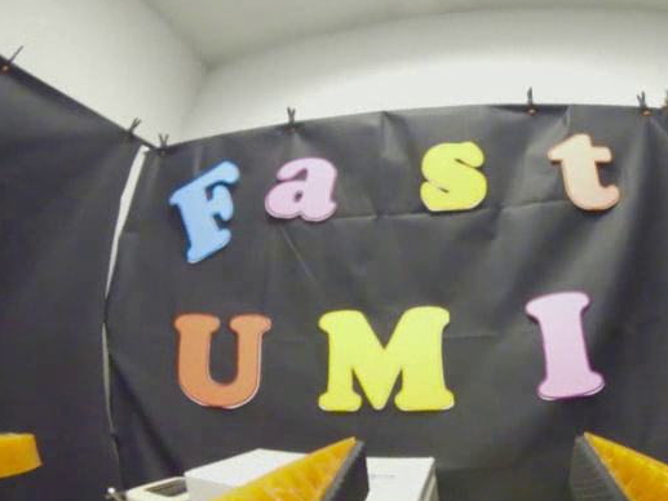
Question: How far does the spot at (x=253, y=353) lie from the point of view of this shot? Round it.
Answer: 113 cm

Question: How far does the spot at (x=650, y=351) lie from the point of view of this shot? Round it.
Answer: 75 cm

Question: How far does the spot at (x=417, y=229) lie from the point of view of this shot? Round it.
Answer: 111 cm

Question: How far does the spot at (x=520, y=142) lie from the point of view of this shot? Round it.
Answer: 111 cm

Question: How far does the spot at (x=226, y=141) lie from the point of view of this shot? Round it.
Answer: 143 cm

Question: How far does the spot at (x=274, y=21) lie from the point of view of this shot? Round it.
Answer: 216 cm

